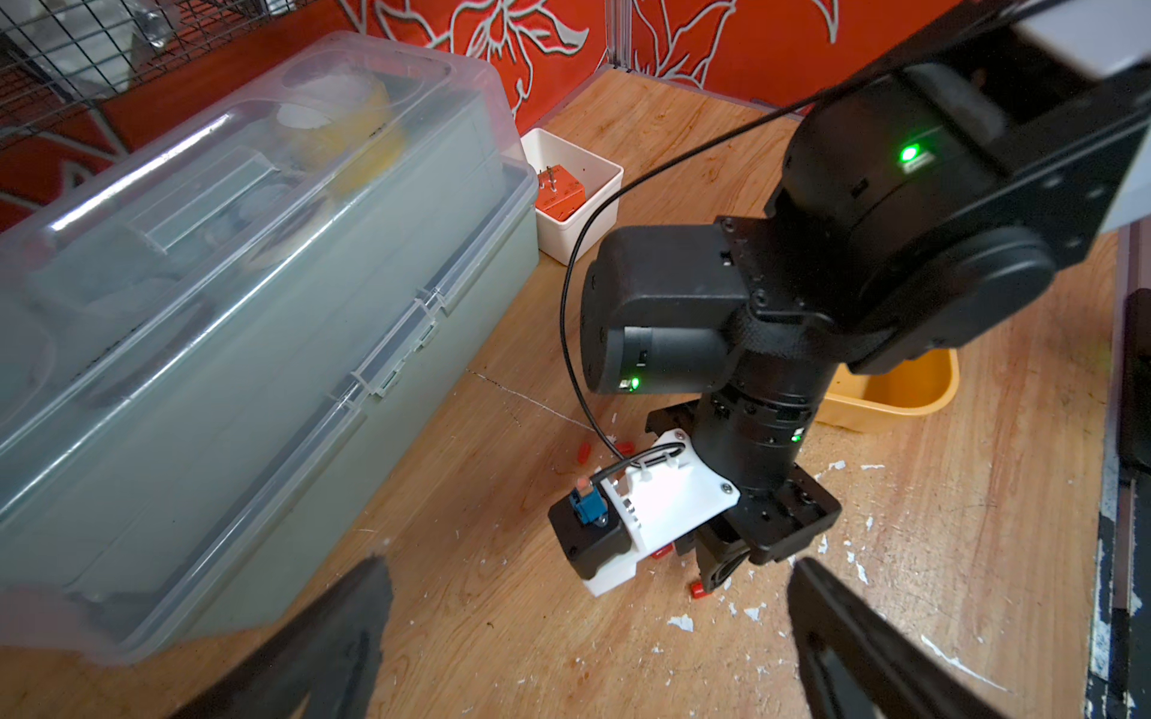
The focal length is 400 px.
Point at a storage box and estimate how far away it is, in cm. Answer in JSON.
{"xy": [253, 301], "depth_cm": 22.4}
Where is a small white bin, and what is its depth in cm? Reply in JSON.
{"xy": [597, 173], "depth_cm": 48.3}
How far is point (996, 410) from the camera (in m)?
0.36
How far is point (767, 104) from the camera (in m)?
0.70
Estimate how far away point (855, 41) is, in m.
0.59
